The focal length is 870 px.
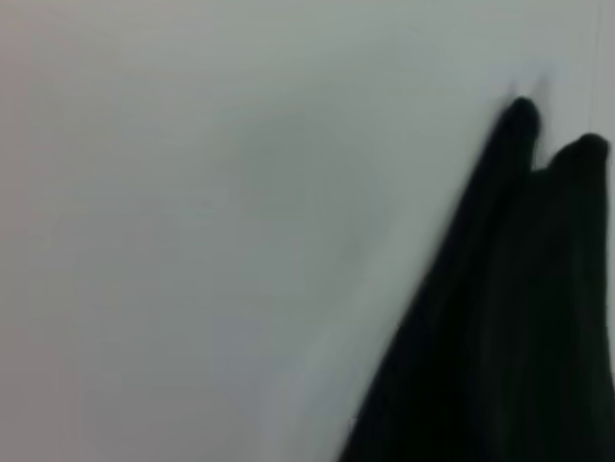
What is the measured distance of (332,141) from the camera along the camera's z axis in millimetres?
160

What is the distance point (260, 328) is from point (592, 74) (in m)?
0.264

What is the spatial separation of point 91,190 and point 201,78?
26 mm

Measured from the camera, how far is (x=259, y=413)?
0.150 metres

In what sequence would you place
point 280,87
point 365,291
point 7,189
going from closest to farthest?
point 7,189, point 280,87, point 365,291

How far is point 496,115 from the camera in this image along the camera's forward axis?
25.4 cm

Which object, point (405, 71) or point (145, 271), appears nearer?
point (145, 271)

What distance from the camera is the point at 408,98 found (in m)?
0.192

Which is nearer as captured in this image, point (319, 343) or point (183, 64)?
point (183, 64)

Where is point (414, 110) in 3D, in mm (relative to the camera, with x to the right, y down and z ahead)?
(24, -27, 196)

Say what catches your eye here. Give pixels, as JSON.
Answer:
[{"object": "black shirt", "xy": [507, 416]}]

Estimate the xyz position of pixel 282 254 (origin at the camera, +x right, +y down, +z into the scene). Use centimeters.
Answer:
(-0.4, 0.4, 14.8)

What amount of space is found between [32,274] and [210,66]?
0.136 ft

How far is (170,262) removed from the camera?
0.120 m

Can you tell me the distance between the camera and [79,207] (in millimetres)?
103

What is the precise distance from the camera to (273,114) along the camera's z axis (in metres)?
0.140

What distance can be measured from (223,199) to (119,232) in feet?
0.077

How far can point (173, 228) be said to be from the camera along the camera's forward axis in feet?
0.393
